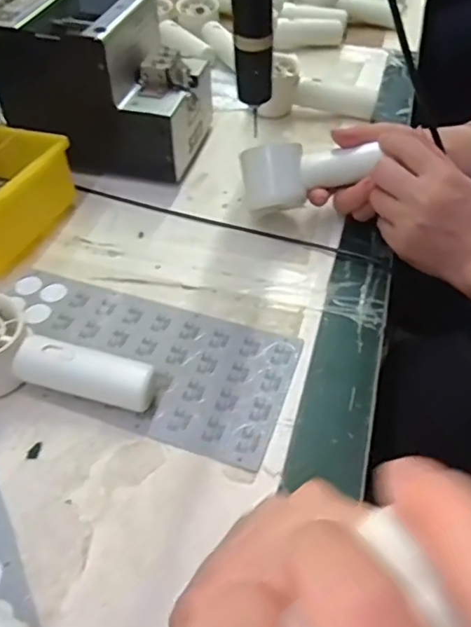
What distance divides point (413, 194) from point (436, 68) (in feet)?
3.642

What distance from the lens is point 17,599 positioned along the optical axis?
32.0 centimetres

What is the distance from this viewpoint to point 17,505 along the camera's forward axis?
0.355 metres

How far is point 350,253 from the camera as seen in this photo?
49.5 centimetres

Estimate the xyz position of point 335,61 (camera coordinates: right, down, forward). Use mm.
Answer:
(140, -353, 772)

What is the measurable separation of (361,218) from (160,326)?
20.7cm

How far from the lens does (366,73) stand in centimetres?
69.5

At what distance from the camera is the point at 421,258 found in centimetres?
45.0

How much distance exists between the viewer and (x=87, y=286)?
475 mm

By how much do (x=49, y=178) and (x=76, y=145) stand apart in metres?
0.078

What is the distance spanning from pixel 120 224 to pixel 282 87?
9.79 inches

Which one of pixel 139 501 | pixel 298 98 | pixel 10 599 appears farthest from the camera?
pixel 298 98

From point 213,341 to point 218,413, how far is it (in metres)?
0.063

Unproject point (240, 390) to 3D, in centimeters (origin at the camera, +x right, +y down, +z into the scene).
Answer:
(0.4, 5.5, 40.5)

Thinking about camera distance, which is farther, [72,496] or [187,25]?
[187,25]

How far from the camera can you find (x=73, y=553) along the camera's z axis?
1.099 ft

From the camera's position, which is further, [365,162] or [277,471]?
[365,162]

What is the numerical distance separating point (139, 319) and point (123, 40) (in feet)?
0.851

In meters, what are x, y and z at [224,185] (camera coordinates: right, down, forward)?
(-0.011, -0.130, 0.566)

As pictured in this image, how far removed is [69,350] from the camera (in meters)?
0.389

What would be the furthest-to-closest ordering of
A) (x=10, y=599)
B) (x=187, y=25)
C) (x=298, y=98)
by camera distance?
(x=187, y=25) → (x=298, y=98) → (x=10, y=599)

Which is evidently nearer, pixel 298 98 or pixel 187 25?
pixel 298 98

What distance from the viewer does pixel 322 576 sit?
3.74 inches
